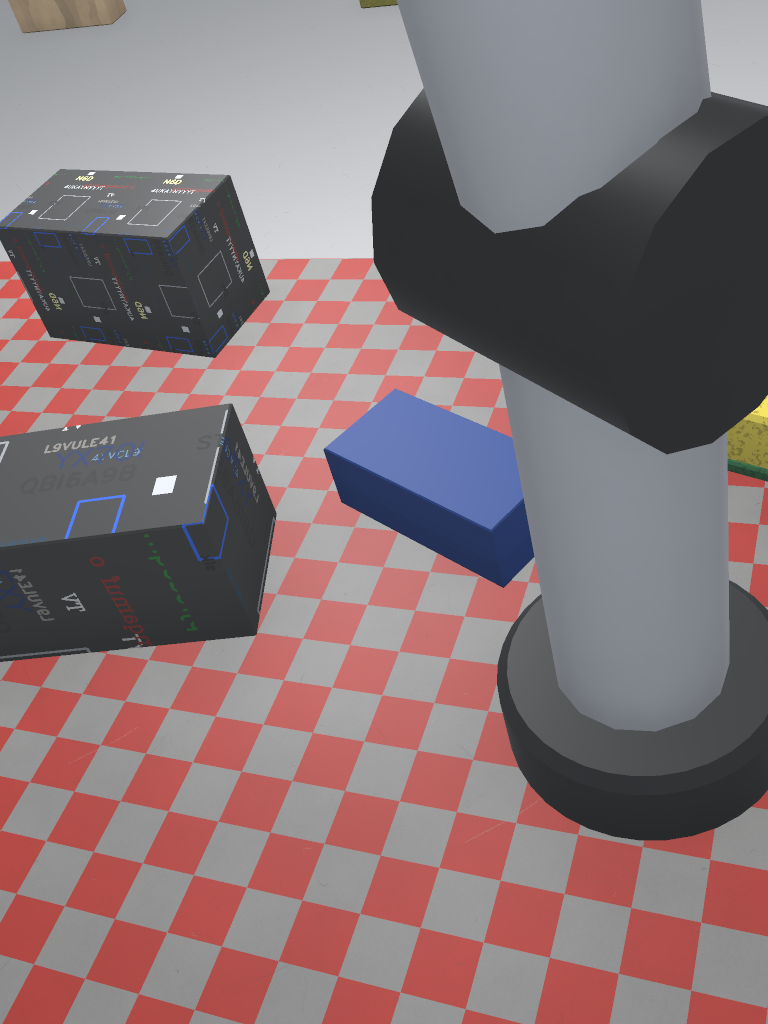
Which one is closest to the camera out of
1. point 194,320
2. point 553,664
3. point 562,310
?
point 562,310

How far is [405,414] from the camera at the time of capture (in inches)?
18.95

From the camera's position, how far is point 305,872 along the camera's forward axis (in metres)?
0.374

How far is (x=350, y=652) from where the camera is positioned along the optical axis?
1.436 feet

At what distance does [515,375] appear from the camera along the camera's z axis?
26.6 cm

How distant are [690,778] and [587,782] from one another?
0.030 meters

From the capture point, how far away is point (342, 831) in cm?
38.2

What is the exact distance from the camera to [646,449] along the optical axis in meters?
0.264

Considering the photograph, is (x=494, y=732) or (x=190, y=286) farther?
(x=190, y=286)

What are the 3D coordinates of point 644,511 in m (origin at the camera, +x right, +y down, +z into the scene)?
(0.065, 0.000, 0.278)

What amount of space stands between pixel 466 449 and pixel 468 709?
109mm

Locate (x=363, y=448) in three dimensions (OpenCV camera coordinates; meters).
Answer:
(-0.009, -0.027, 0.471)

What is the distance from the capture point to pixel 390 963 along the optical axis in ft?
1.134

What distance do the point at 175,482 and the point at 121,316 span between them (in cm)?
21.7

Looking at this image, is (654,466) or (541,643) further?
(541,643)

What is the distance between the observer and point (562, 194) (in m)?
0.216

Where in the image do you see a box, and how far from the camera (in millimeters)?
(137, 259), 574 millimeters

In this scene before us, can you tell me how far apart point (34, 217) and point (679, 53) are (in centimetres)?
47.2
